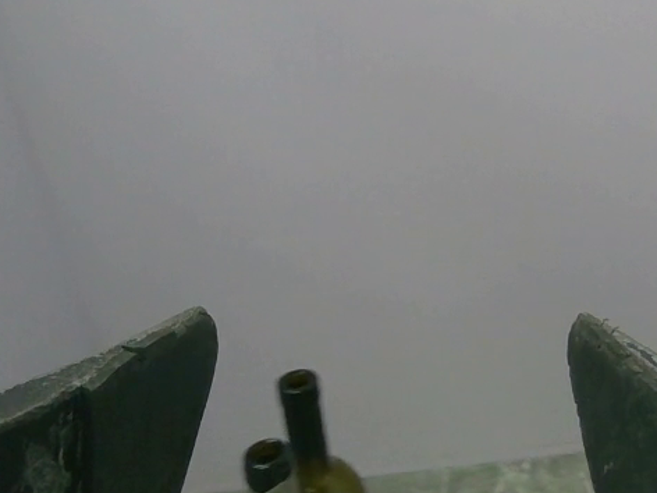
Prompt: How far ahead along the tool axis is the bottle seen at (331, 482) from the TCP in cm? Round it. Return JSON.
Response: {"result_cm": 6}

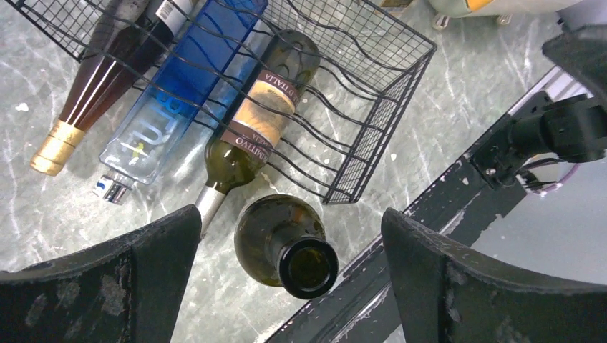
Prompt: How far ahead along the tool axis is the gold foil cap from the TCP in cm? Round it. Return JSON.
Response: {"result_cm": 16}

